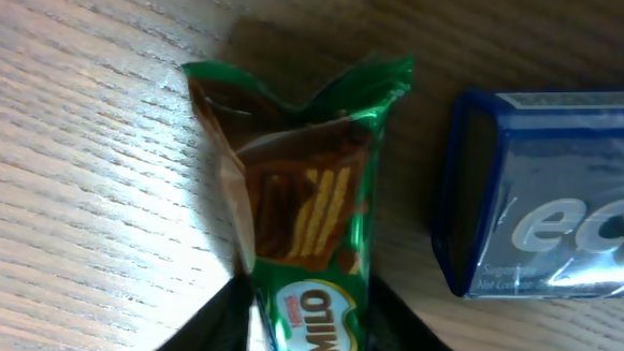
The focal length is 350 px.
1. Give the depth of the blue Eclipse box at (548, 224) relative to the camera.
2 in
2. what's the real distance the surface at (153, 58) to the green Milo packet at (306, 235)
Options: 3 in | 2 in | 9 in | 5 in
2 in
3. Along the viewing direction, how far away is the surface at (153, 58)?
Options: 3 in | 13 in | 6 in | 1 in
3 in
4. Estimate the camera's range to the surface at (66, 64).
Options: 3 in | 6 in | 12 in
3 in
5. Distance of the green Milo packet at (306, 235) from camera < 4 in?
Options: Yes | No
Yes
6. I need to know if the surface at (185, 75) is closer than 3 in to the camera.
Options: Yes | No
Yes
7. how far is it the surface at (196, 135) to the blue Eclipse box at (548, 224)
Options: 2 in | 3 in
3 in
